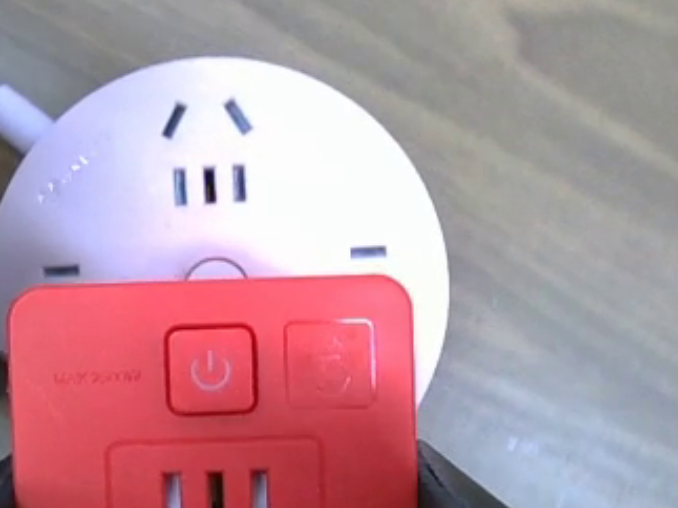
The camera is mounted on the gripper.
What distance is the surface at 309,502 from the camera at? Measure in millimetres. Reply in plain English. Answer: Its depth is about 116mm.
What distance is the surface at 231,30 from the camera at? Measure in millimetres. Reply in plain English. Answer: Its depth is about 212mm.
What distance is the surface at 68,120 from the camera at? Measure in millimetres. Reply in plain English. Answer: Its depth is about 178mm.
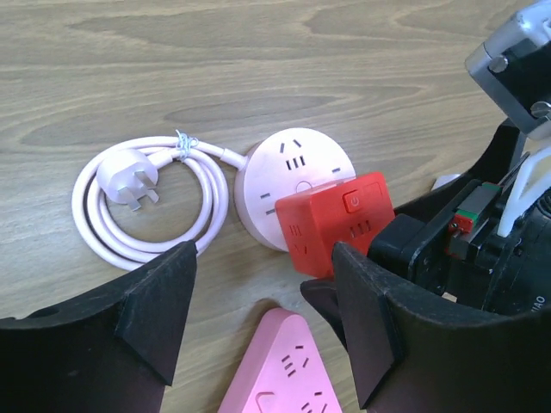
What distance is the surface at 341,337 from the camera at? Measure in millimetres. Reply in plain English. Answer: Its depth is about 201mm.
What distance is the surface at 296,180 from the camera at? Measure in millimetres. Reply in plain English. Answer: Its depth is about 265mm.
What distance is the surface at 446,49 from the camera at? Measure in millimetres. Reply in plain English. Answer: Its depth is about 368mm.
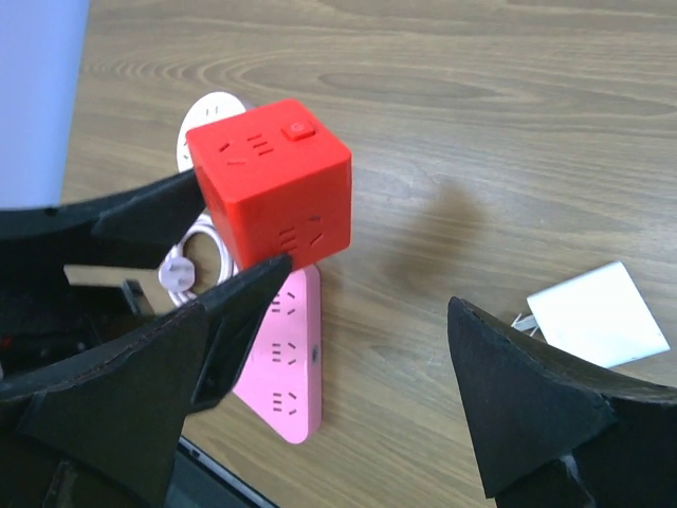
What distance is the surface at 599,104 from the camera at? Measure in millimetres. Reply in plain English. Answer: Its depth is about 261mm.
What distance is the surface at 439,302 from the camera at? Measure in millimetres. Reply in plain English. Answer: Its depth is about 314mm.
What distance is the surface at 241,29 from the camera at? Measure in millimetres. Reply in plain English. Answer: Its depth is about 416mm.
